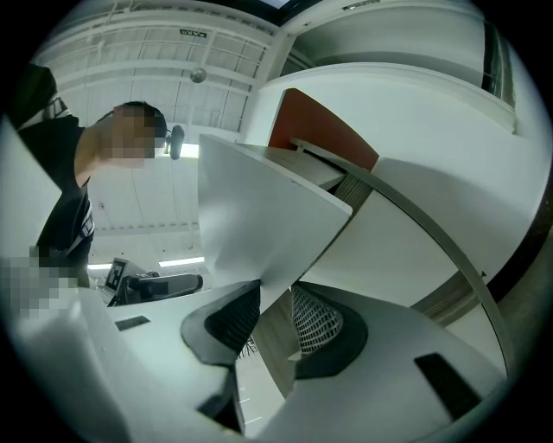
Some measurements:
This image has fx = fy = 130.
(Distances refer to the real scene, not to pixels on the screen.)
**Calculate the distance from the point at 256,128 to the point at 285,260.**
162.6 centimeters.

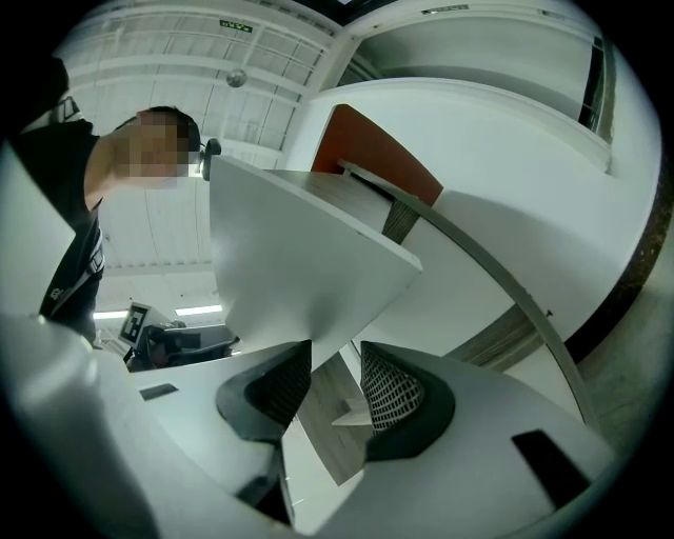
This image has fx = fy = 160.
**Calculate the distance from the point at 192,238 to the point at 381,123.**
270.1 centimeters.

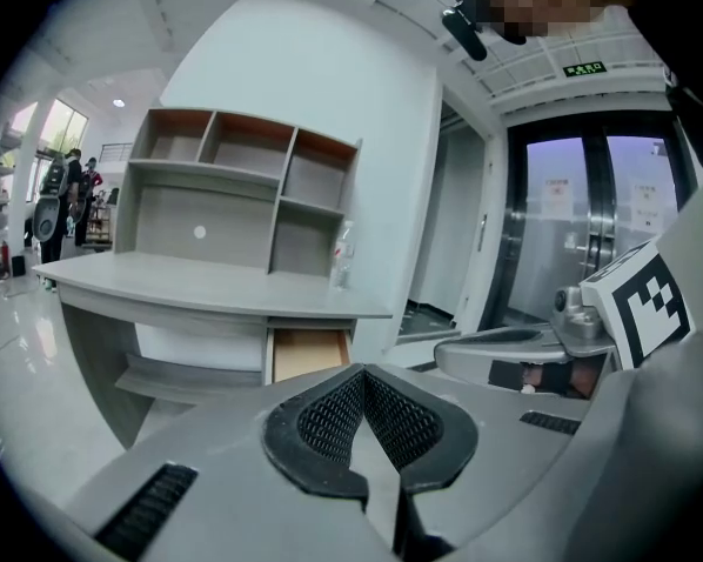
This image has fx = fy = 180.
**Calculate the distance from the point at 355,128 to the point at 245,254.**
74.3 centimeters.

